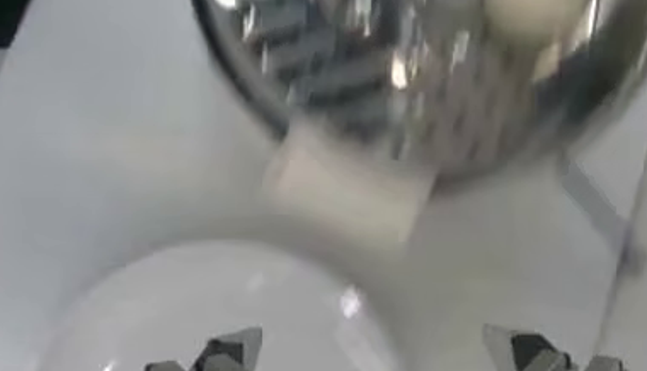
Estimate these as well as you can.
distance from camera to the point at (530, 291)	0.473 metres.
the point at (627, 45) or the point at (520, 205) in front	The point at (627, 45).
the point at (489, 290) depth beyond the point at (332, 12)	0.095 metres.
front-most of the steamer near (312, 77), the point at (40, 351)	The steamer near (312, 77).
